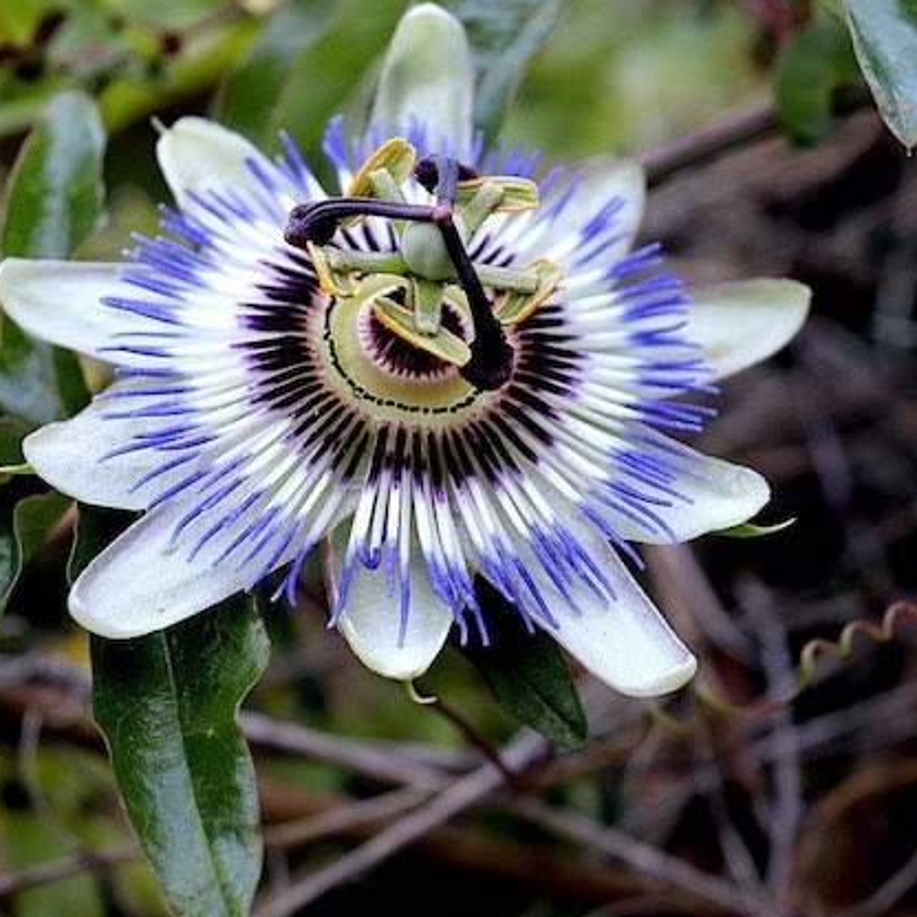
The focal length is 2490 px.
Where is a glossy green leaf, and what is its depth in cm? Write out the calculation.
Pixel: (49, 230)
Endpoints: (31, 419), (67, 93)
Span in the image = √((67 − 31)² + (419 − 93)²) = 328 px
Real span ≈ 3.8 cm
Distance from the camera = focal length × real span ÷ span in the image = 2490 × 3.8 ÷ 328 = 28.8 cm
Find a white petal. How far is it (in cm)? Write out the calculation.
Pixel: (155, 578)
Endpoints: (69, 602), (285, 561)
Span in the image = √((285 − 69)² + (602 − 561)²) = 220 px
Real span ≈ 2.2 cm
Distance from the camera = focal length × real span ÷ span in the image = 2490 × 2.2 ÷ 220 = 24.9 cm
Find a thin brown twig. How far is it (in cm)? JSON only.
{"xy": [395, 836], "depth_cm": 33.6}
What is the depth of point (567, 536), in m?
0.265
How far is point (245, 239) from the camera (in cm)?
28.4
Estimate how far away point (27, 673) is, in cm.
34.0
